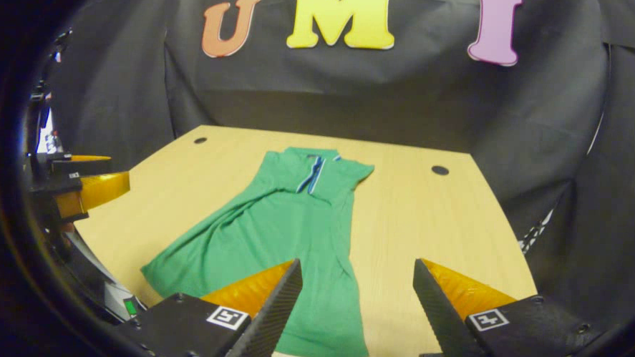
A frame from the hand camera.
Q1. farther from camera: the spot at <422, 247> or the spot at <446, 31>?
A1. spot at <446, 31>

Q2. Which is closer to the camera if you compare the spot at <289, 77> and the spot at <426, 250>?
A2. spot at <426, 250>

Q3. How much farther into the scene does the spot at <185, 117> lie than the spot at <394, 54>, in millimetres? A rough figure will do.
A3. 427

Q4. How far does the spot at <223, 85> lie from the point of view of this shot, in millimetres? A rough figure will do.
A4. 787

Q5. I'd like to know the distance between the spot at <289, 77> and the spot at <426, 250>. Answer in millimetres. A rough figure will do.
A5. 684

